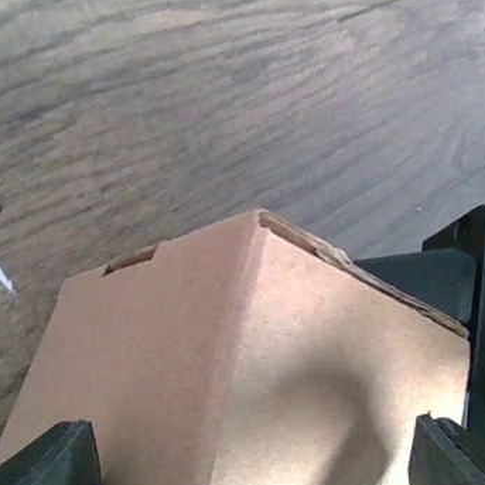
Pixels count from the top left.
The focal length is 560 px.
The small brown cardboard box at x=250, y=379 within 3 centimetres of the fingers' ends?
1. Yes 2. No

1.

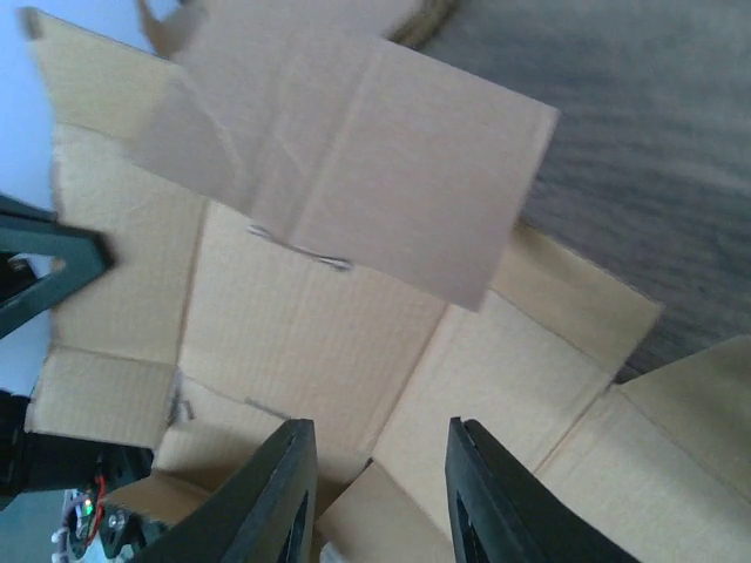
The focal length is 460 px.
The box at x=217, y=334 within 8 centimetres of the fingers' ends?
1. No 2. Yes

1.

